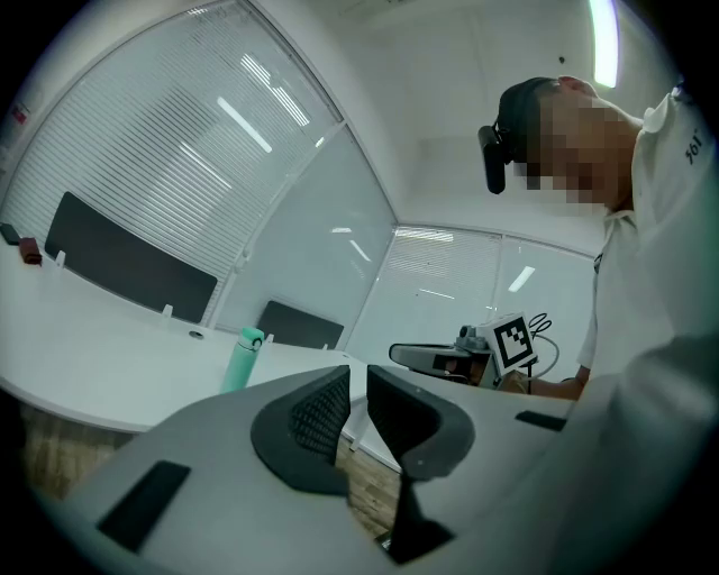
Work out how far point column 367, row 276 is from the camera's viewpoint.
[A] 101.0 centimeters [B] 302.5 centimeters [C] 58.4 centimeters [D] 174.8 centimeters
[D]
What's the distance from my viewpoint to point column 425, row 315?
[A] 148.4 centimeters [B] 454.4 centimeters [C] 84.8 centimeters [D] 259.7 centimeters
[A]
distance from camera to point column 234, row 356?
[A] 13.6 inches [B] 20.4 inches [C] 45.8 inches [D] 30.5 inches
[A]
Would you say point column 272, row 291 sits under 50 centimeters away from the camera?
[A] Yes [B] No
[B]
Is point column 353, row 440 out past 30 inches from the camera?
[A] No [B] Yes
[B]
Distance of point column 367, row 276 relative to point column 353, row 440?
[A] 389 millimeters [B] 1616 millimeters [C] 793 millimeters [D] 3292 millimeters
[B]
